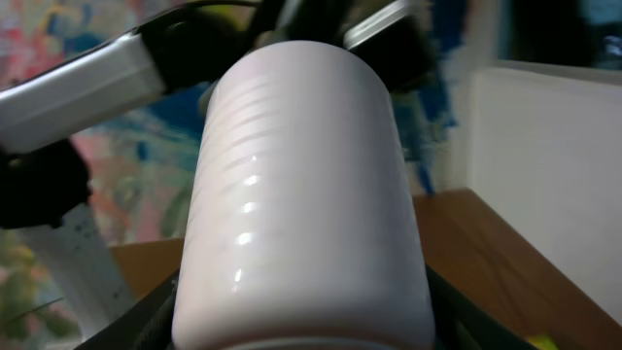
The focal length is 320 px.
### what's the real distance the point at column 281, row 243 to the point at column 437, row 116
Estimated: 94 centimeters.

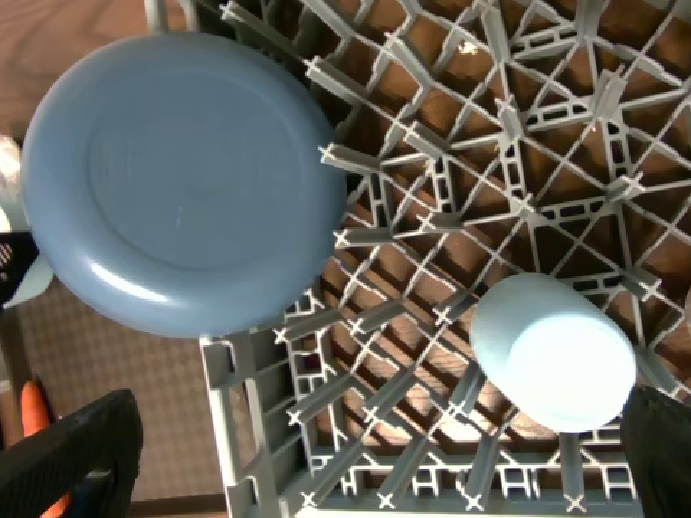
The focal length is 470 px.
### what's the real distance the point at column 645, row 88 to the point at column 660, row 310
Estimated: 14 centimeters.

